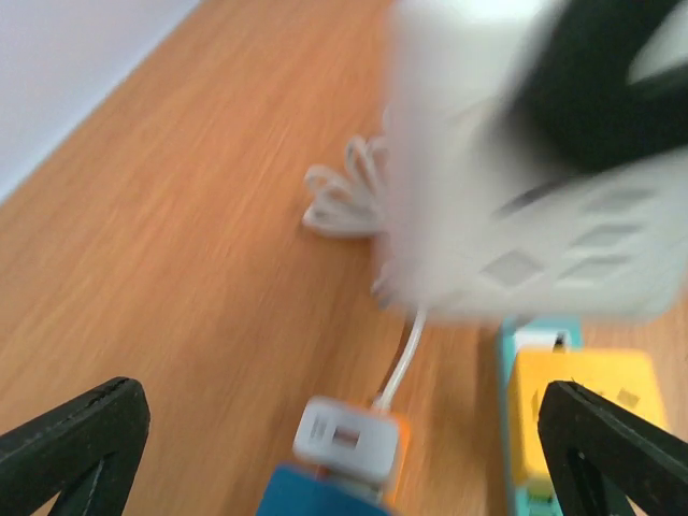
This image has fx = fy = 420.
The yellow cube located at (619,375) closer than 90mm to the fingertips?
no
